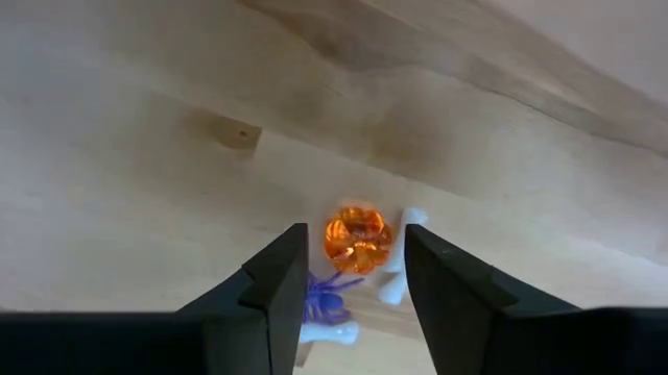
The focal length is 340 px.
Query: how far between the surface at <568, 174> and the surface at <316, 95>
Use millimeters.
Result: Approx. 99 millimeters.
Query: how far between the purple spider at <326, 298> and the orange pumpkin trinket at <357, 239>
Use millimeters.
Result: Approx. 28 millimeters.
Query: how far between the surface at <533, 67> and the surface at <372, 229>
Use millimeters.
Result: Approx. 77 millimeters.
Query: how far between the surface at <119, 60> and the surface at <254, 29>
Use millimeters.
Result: Approx. 39 millimeters.
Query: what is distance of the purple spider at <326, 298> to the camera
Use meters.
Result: Approx. 0.127 meters.
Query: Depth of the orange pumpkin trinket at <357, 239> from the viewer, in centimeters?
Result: Approx. 11.8 centimeters.
